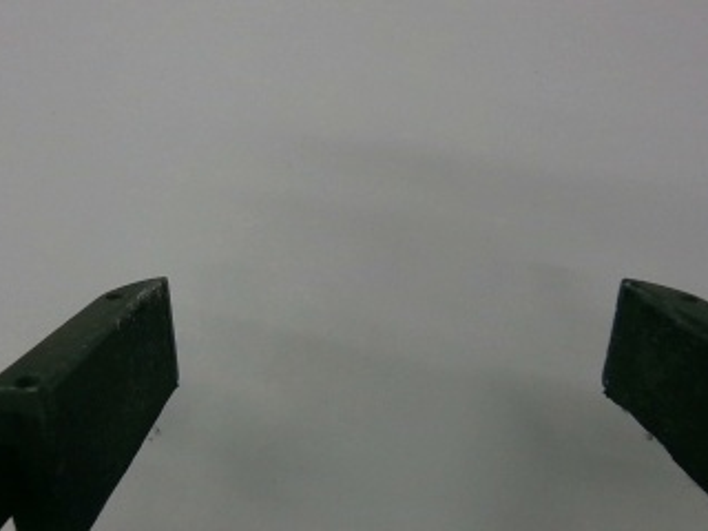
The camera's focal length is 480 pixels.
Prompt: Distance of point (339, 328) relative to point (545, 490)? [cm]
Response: About 6.0 centimetres apart.

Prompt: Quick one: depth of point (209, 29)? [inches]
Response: Roughly 7.5 inches from the viewpoint.

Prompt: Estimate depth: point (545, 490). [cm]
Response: About 10.7 centimetres from the camera.

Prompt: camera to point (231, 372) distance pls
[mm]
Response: The depth is 120 millimetres.

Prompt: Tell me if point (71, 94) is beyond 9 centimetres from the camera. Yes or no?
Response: Yes

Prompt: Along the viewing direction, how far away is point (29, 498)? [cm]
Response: Roughly 6.1 centimetres from the viewpoint.

